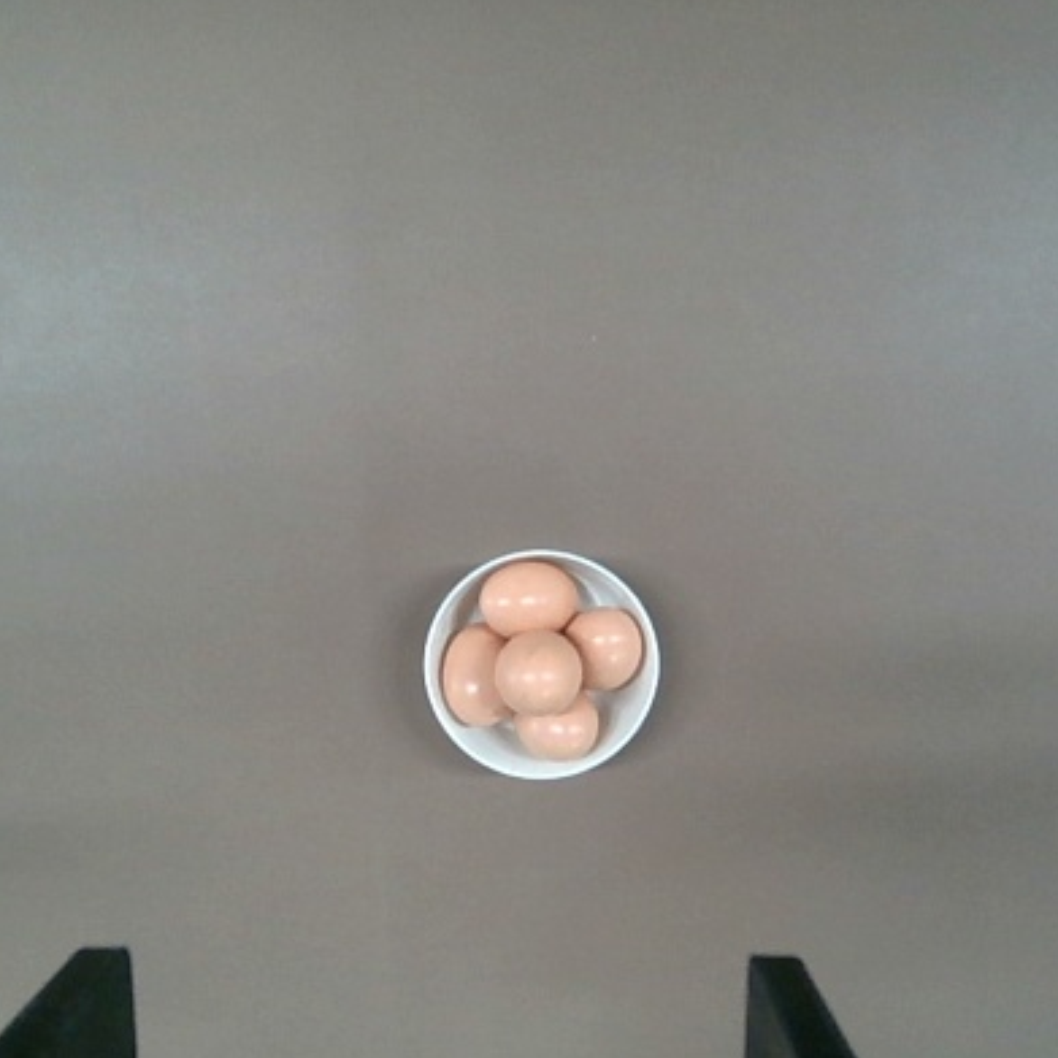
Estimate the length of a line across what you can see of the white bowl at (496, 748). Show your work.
Physical size ~ 12.2 cm
Edges: (423, 664), (658, 664)
Size in pixels = 658 - 423 = 235 px
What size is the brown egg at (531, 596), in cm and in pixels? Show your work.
Physical size ~ 5.0 cm
Edges: (479, 602), (576, 591)
Size in pixels = sqrt((576 - 479)**2 + (602 - 591)**2) = 98 px
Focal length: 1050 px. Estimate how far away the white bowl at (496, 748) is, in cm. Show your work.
Distance = focal length * physical size / size in pixels = 1050 * 12.2 / 235 = 54.5 cm
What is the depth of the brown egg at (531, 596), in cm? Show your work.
Distance = focal length * physical size / size in pixels = 1050 * 5.0 / 98 = 53.6 cm
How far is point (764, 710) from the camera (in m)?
0.581
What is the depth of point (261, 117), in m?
0.533
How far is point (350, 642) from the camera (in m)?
0.577
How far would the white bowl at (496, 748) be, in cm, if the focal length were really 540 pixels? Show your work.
Distance = focal length * physical size / size in pixels = 540 * 12.2 / 235 = 28.0 cm
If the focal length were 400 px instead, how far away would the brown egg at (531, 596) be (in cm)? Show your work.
Distance = focal length * physical size / size in pixels = 400 * 5.0 / 98 = 20.4 cm
